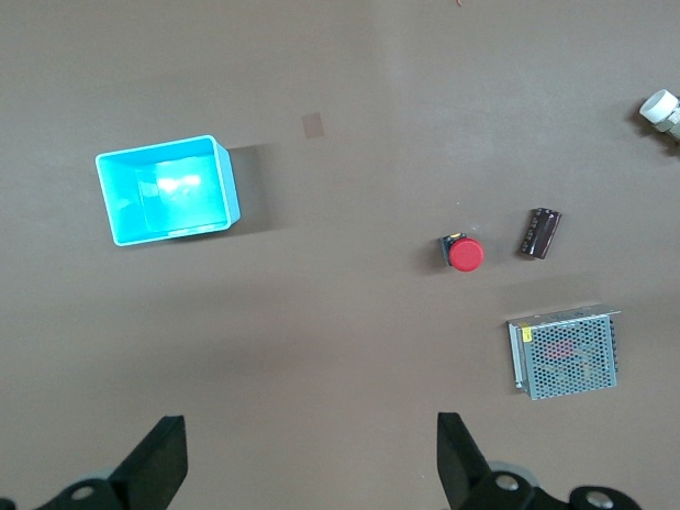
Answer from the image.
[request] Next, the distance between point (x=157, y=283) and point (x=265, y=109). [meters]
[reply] 0.273
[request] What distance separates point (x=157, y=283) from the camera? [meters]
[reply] 0.578
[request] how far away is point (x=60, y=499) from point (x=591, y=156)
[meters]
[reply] 0.608
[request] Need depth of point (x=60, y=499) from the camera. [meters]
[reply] 0.101
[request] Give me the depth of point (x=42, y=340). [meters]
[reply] 0.595
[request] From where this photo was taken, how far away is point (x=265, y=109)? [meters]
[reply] 0.544
